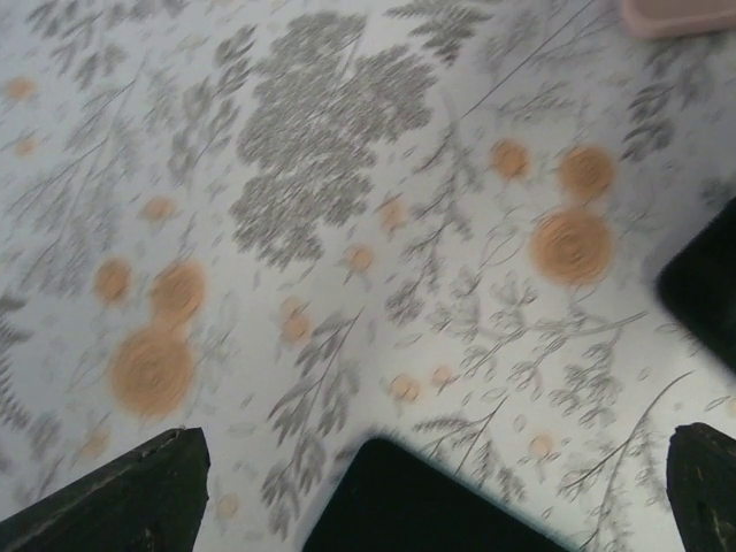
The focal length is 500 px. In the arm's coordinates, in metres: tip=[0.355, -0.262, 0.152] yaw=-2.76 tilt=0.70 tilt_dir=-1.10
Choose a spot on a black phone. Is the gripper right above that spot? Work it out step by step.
Black phone: pixel (400, 508)
Going straight down, the gripper lands at: (458, 427)
Gap right in the image ≈ -0.025 m
Gap up in the image ≈ -0.034 m
Image right, in the arm's axes = (cos(yaw), sin(yaw)) = (cos(-2.76), sin(-2.76)) = (-0.928, -0.372)
Image up, in the arm's axes = (-sin(yaw), cos(yaw)) = (0.372, -0.928)
Move = gap right · image right + gap up · image up = -0.025 · (-0.928, -0.372) + (-0.034) · (0.372, -0.928) = (0.011, 0.041) m
Goal = tip + move = (0.355, -0.262) + (0.011, 0.041) = (0.366, -0.221) m
Length of the move = √(0.011² + 0.041²) = 0.042 m
Lined up (within 0.02 m)? 0.042 ≥ 0.02, so no
